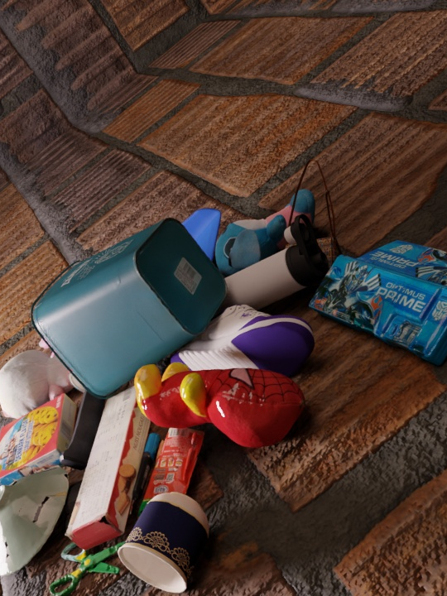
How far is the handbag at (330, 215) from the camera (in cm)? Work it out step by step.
Endpoints: (308, 161), (331, 261)
Actual size: about 15.8 cm
Apparent size = sqrt((331 - 308)^2 + (261 - 161)^2) = 103 px
Focal length: about 760 px
Depth = focal length * actual size / apparent size = 760 * 15.8 / 103 = 116.6 cm
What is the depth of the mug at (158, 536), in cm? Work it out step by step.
Endpoints: (194, 499), (145, 582)
Actual size: about 11.3 cm
Apparent size = sqrt((194 - 145)^2 + (582 - 499)^2) = 96 px
Depth = focal length * actual size / apparent size = 760 * 11.3 / 96 = 89.5 cm
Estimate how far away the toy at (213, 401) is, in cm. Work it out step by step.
Endpoints: (136, 399), (302, 412)
Actual size: about 21.3 cm
Apparent size = sqrt((302 - 136)^2 + (412 - 399)^2) = 167 px
Depth = focal length * actual size / apparent size = 760 * 21.3 / 167 = 96.9 cm
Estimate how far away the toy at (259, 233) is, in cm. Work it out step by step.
Endpoints: (213, 257), (315, 207)
Actual size: about 19.1 cm
Apparent size = sqrt((315 - 213)^2 + (257 - 207)^2) = 114 px
Depth = focal length * actual size / apparent size = 760 * 19.1 / 114 = 127.3 cm
